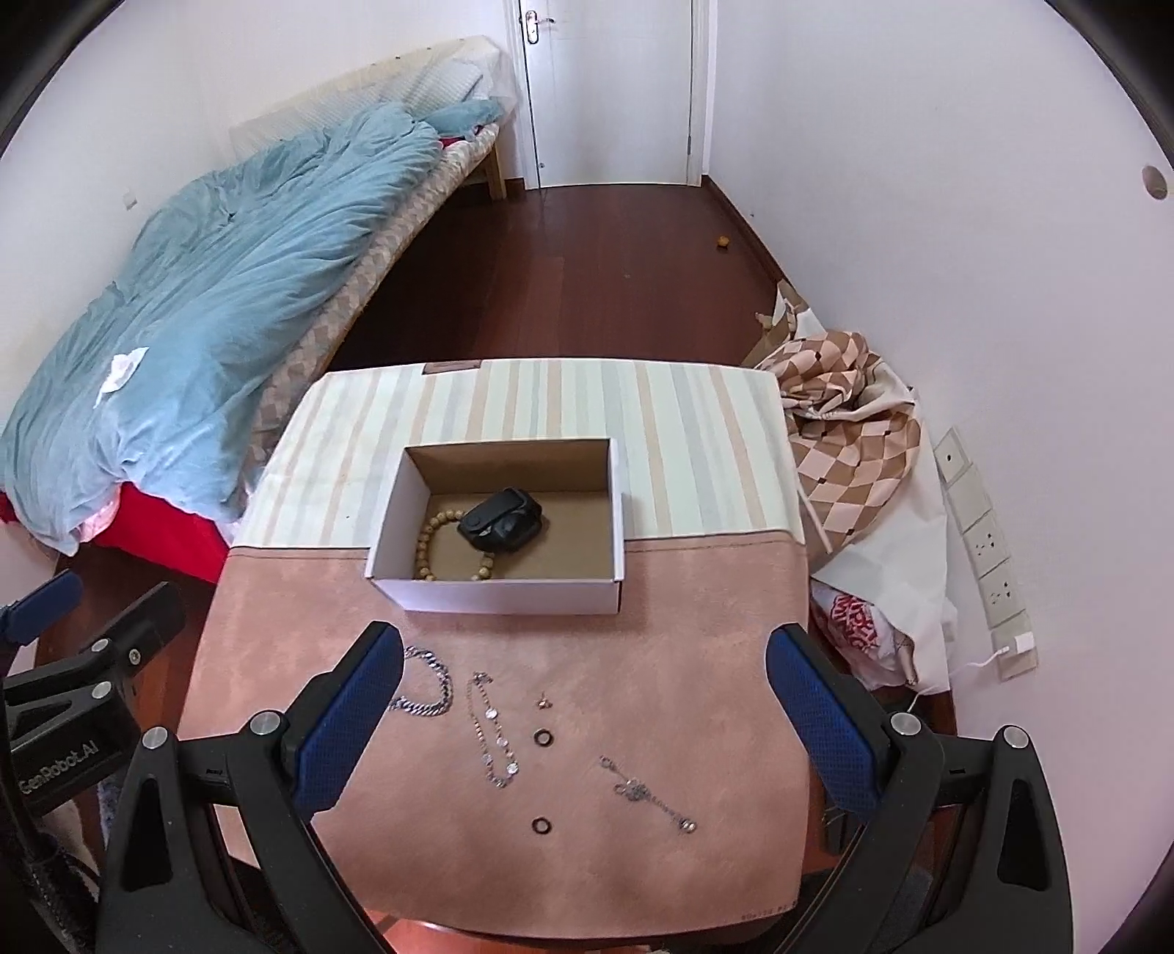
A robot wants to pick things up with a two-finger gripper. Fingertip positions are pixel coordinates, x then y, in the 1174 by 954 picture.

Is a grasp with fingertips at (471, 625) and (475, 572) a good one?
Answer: Yes

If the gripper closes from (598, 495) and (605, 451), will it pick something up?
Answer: No

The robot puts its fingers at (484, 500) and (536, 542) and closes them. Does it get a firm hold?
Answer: Yes

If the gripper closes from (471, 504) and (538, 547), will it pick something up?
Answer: Yes

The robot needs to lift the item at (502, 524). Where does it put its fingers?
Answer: [[464, 556], [540, 494]]

